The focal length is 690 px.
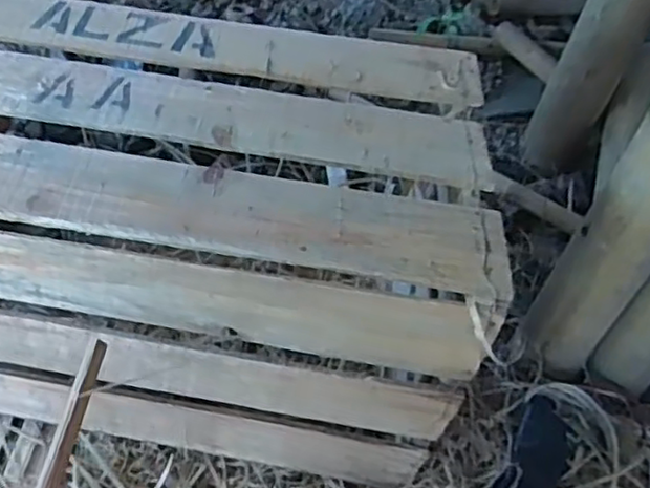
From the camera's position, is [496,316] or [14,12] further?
[14,12]

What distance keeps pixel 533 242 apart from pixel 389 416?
0.57 meters

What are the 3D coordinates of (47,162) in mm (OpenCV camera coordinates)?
(-243, -71, 566)

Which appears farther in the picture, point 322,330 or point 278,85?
point 278,85

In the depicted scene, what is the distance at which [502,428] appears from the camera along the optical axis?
83.7cm

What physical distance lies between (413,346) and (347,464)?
0.24 meters

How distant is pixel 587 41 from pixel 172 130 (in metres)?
0.78

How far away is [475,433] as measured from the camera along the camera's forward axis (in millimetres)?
814

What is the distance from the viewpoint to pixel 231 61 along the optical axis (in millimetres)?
709

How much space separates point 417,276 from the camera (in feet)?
1.82

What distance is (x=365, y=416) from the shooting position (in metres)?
0.71

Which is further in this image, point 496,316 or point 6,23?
point 6,23

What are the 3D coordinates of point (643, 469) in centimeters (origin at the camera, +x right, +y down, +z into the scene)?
(33.9, 24.6, 86.6)

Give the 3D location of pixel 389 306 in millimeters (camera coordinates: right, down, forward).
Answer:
(45, 47, 550)

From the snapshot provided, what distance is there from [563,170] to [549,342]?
17.38 inches

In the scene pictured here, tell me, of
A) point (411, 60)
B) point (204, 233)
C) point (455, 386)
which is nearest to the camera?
point (204, 233)

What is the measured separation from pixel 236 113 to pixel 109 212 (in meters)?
0.17

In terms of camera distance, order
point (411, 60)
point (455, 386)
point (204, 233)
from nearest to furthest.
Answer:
point (204, 233) < point (455, 386) < point (411, 60)

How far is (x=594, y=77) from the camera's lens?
3.839ft

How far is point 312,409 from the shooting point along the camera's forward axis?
2.306 ft

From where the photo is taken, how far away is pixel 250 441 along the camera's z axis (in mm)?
732

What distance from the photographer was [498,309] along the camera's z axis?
1.844ft

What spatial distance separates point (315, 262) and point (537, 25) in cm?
121.5
